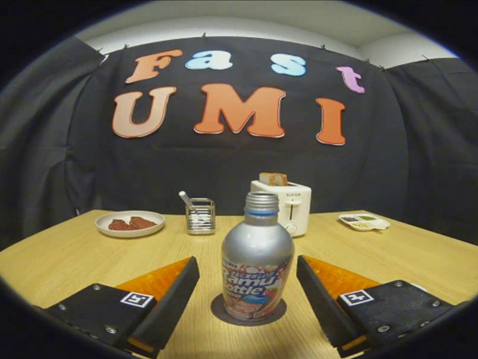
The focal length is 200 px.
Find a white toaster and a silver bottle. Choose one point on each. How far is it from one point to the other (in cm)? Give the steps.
White toaster: at (294, 207), depth ~ 44.4 cm
Silver bottle: at (256, 262), depth ~ 15.3 cm
Difference in the image plane ~ 11.2 cm
Depth difference = 44.4 - 15.3 = 29.1 cm
Total distance = sqrt(difference in the image plane**2 + depth difference**2) = sqrt(11.2**2 + 29.1**2) = 31.2 cm
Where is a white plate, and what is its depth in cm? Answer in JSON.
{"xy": [130, 223], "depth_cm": 50.9}
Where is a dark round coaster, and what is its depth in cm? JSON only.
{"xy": [220, 311], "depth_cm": 20.5}
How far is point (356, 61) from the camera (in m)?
0.689
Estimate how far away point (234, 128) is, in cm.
72.1
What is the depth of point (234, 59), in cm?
67.3
